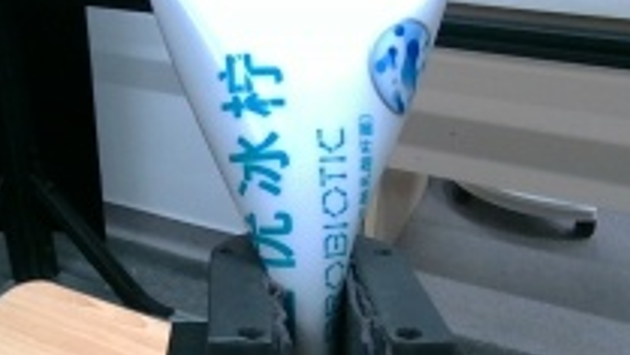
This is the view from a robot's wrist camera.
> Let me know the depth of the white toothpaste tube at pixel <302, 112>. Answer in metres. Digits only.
0.08
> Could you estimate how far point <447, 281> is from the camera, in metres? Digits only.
1.67
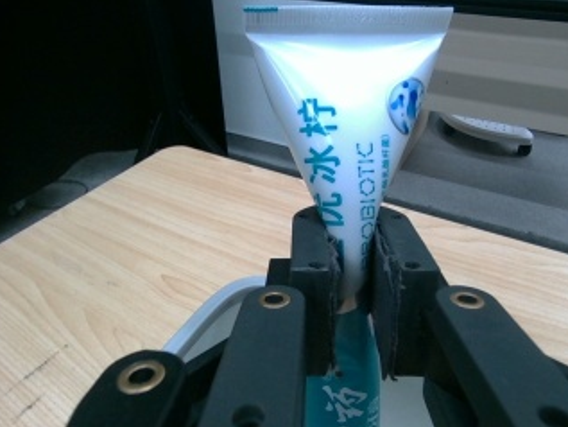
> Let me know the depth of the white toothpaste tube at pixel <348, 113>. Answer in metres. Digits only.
0.08
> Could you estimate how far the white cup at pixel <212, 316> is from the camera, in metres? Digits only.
0.16
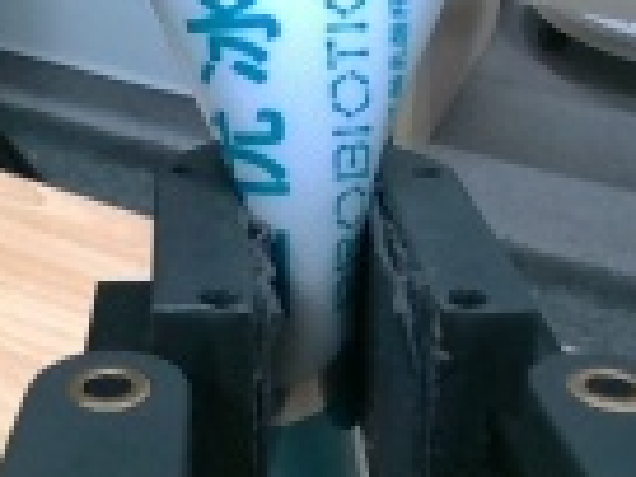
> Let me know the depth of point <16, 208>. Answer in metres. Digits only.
0.47
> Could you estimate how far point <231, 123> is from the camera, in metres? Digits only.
0.09
